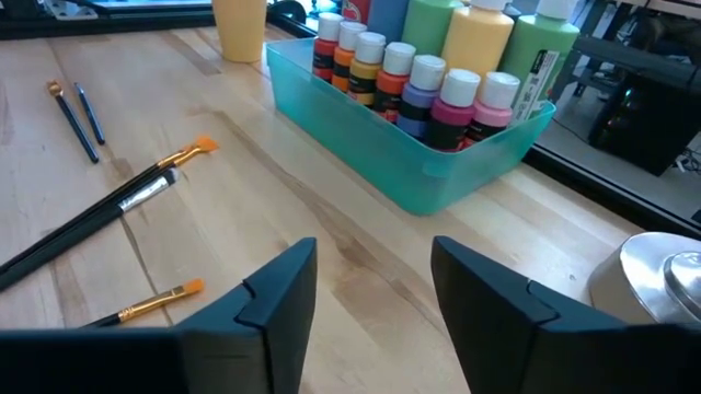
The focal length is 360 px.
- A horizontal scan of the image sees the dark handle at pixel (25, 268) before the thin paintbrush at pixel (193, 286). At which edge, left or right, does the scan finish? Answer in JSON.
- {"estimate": "right"}
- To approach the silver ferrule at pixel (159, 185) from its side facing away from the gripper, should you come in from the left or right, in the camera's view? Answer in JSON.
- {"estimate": "left"}
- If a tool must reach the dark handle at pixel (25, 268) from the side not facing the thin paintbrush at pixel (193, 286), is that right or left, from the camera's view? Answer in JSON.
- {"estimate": "left"}
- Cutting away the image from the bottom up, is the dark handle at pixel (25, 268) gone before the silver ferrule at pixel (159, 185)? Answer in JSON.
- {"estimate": "yes"}
